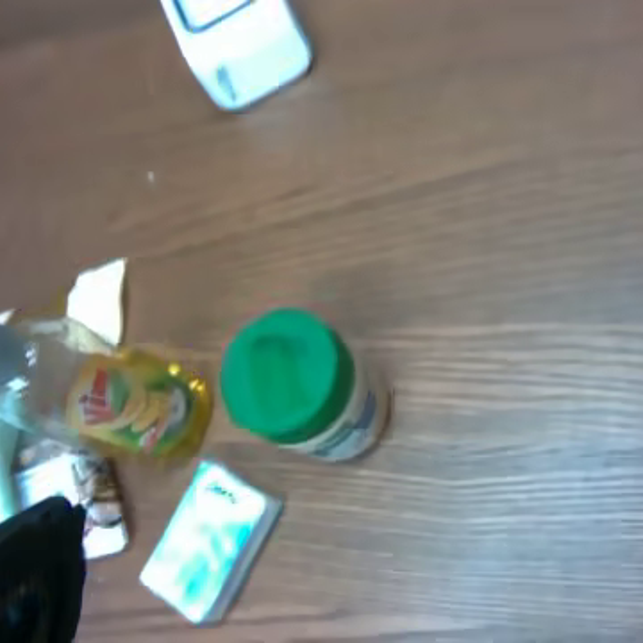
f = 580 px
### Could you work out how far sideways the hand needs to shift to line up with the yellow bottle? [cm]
left 15.5

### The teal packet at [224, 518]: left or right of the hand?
left

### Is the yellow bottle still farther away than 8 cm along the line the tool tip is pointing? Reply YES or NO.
YES.

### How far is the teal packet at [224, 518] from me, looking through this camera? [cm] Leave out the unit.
32.9

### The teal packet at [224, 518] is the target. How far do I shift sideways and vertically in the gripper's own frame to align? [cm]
left 9.5 and down 16.9

